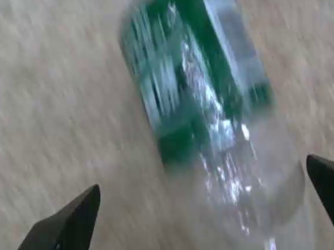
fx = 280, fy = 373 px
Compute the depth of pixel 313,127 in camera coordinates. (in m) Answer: 0.164
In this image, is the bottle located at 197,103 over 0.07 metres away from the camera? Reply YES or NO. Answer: YES
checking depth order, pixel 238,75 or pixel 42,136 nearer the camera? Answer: pixel 238,75
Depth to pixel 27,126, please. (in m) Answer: 0.145
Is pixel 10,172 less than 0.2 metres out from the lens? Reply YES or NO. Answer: YES
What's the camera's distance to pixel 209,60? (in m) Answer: 0.105
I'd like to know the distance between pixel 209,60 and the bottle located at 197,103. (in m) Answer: 0.013
